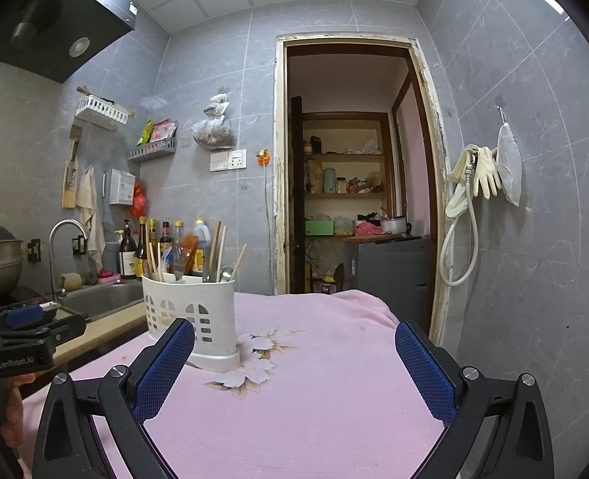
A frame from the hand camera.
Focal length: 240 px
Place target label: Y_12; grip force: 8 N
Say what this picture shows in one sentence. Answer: A gripper's jaws reach towards a cloth-covered table holding a white utensil holder, in a grey-tiled kitchen with an open doorway behind.
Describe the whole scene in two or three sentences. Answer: A white perforated holder full of utensils stands on a table with a pink floral cloth, with black and blue gripper jaws in the foreground. To the left are a sink and a row of bottles, and gloves hang on the grey tiled wall to the right. Through the open doorway, shelves with assorted items can be seen.
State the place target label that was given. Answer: The place target label is Y_12.
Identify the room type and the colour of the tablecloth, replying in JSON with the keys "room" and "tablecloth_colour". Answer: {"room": "kitchen", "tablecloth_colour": "pink"}
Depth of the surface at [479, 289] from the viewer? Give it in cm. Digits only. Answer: 75.1
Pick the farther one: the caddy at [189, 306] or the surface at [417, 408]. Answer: caddy at [189, 306]
